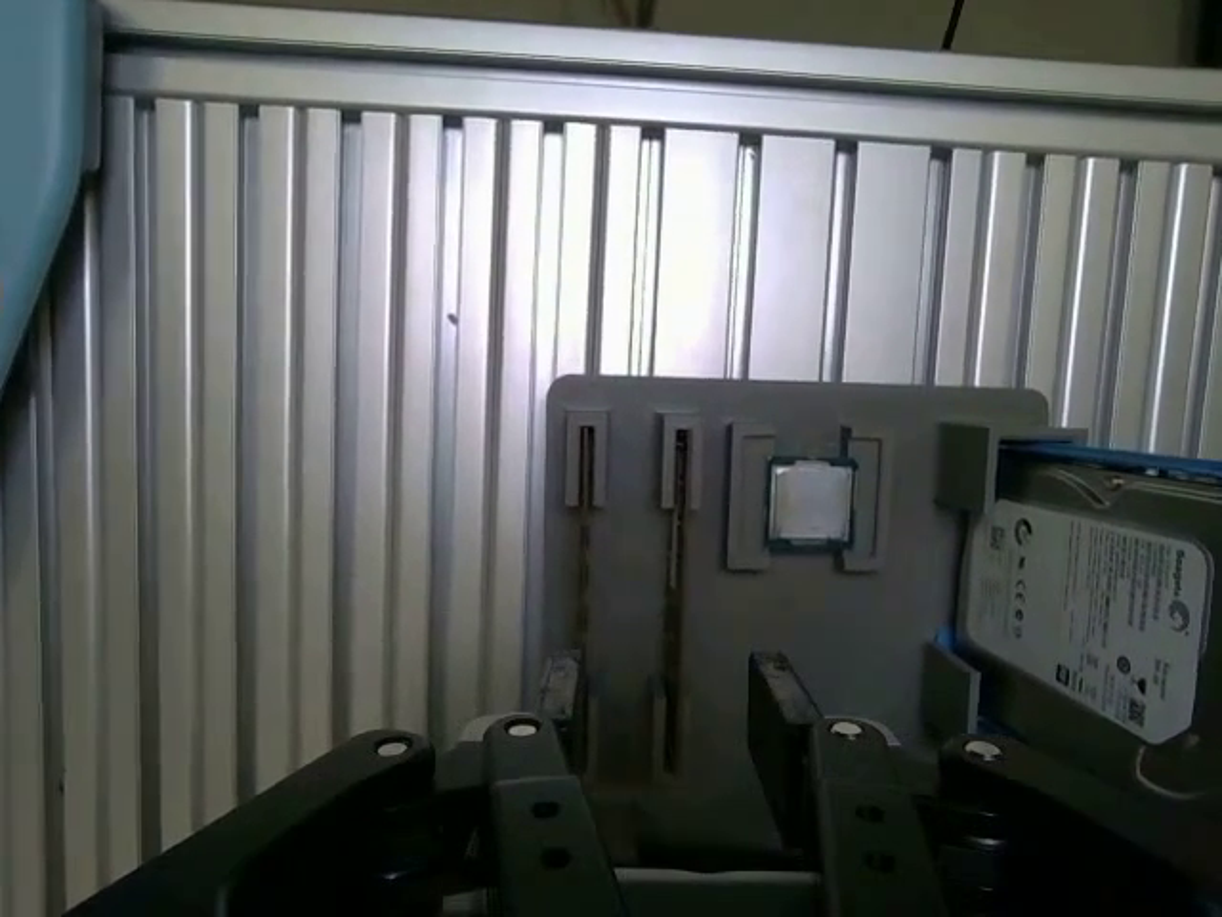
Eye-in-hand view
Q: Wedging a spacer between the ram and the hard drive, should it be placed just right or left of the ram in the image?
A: right
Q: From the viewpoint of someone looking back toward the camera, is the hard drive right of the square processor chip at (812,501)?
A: no
